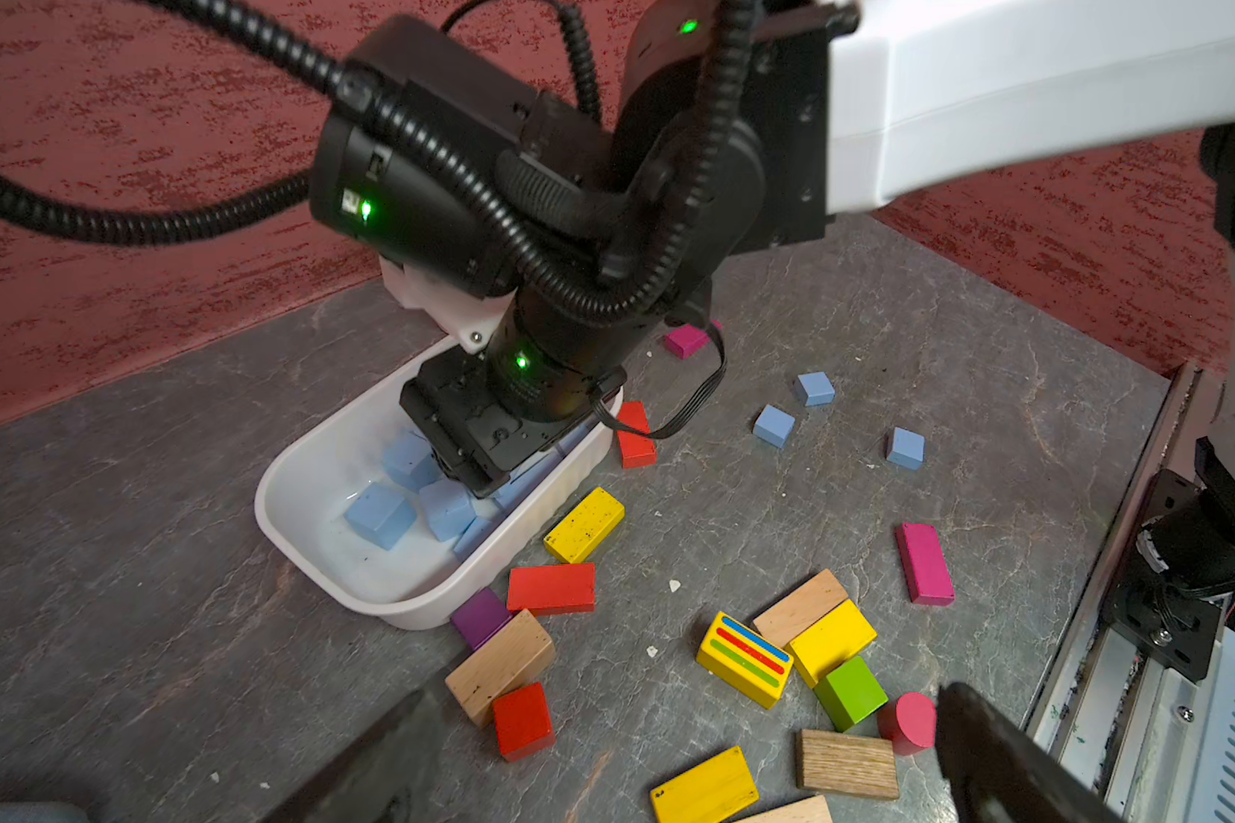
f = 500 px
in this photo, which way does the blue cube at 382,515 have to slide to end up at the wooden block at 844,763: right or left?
Right

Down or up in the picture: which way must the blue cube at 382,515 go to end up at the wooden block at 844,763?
Down

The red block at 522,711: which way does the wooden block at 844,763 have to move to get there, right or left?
Left

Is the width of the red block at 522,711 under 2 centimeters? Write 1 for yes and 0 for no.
0

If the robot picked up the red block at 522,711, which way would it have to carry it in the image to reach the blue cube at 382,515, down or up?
Up

